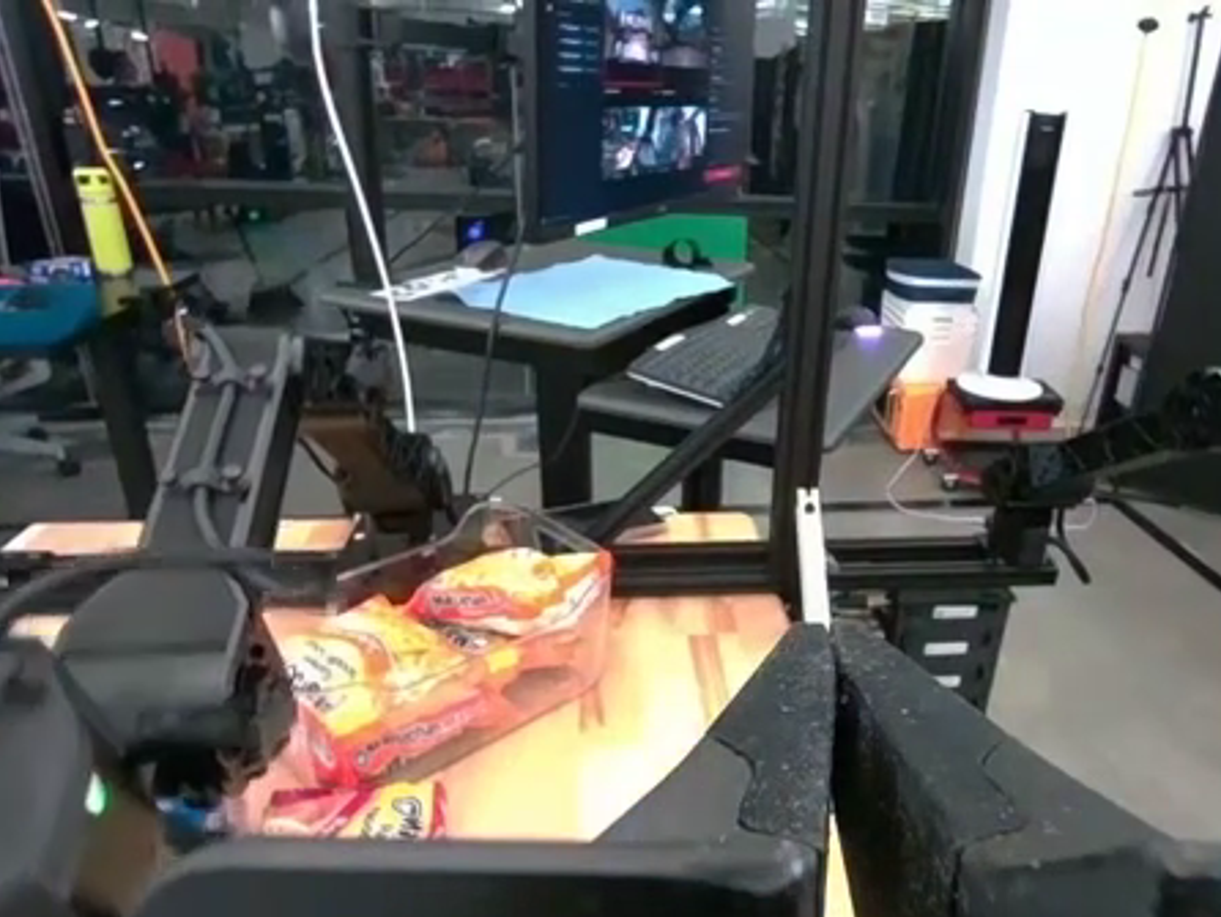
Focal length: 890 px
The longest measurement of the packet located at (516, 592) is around 13.2 centimeters.
